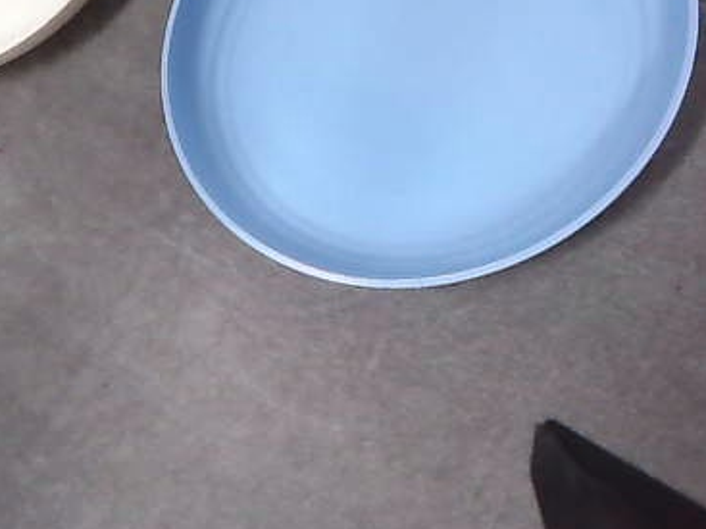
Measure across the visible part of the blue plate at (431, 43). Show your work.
True size ~ 19.7 cm
Edge pixels: (166, 46), (695, 46)
Size in the image = 695 - 166 = 529 px
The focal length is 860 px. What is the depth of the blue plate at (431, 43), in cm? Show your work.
Distance from the camera = focal length * true size / size in the image = 860 * 19.7 / 529 = 32.0 cm
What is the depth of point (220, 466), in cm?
33.3
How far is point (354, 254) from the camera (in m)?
0.326
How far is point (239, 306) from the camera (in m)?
0.348
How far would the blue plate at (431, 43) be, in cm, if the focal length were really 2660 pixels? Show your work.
Distance from the camera = focal length * true size / size in the image = 2660 * 19.7 / 529 = 99.1 cm
